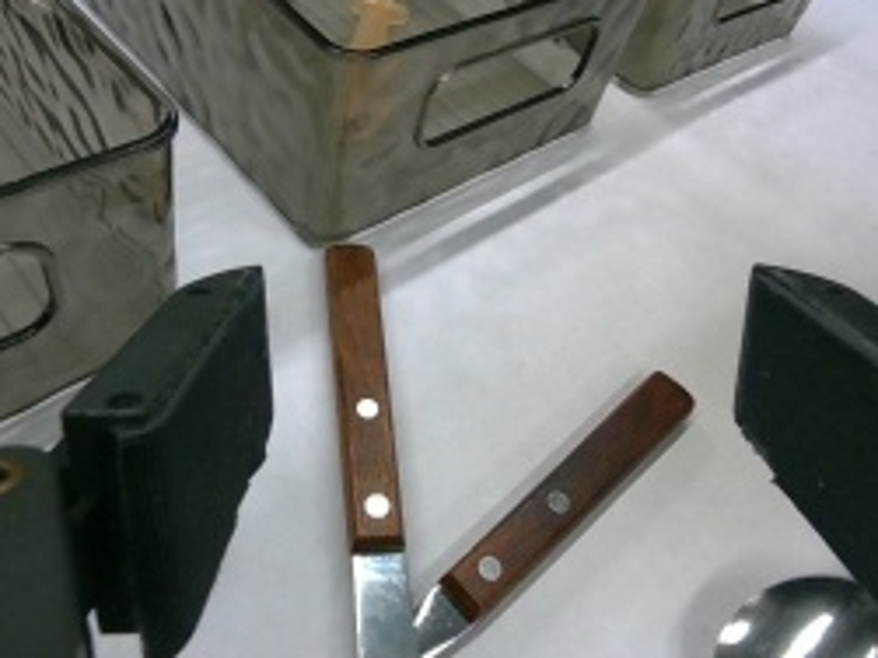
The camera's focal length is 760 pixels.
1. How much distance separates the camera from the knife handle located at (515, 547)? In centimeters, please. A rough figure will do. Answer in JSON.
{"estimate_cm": 19}
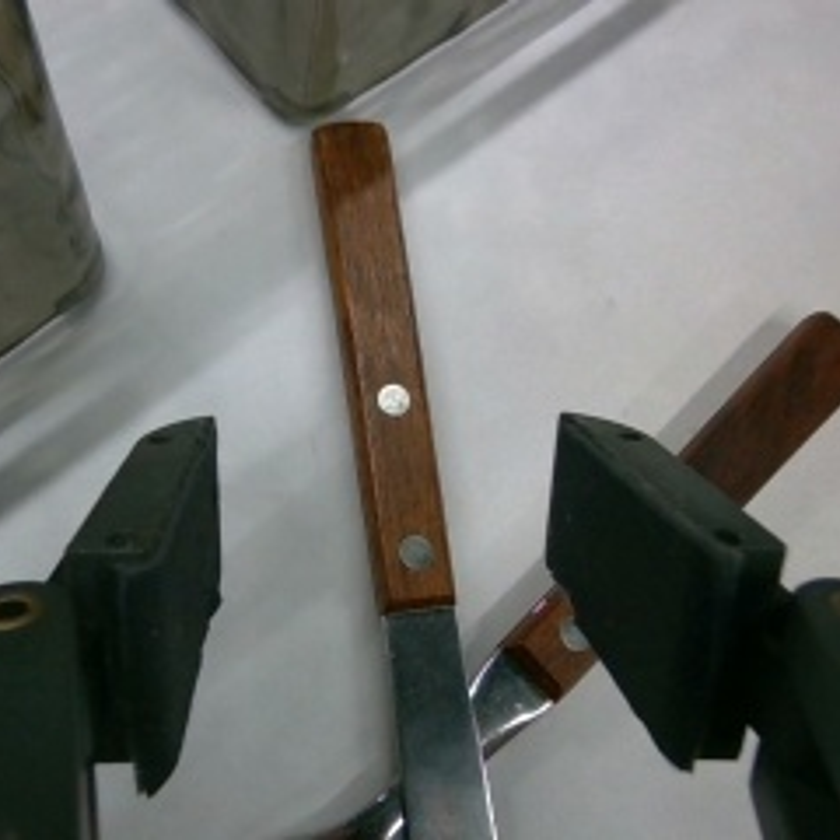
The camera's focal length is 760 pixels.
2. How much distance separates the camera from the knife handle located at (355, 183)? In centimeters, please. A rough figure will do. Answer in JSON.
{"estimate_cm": 15}
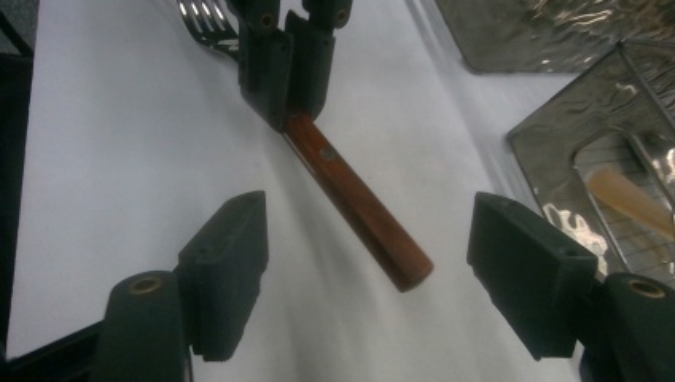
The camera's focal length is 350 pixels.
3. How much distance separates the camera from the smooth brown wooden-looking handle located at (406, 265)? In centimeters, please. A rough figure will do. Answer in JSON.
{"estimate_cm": 12}
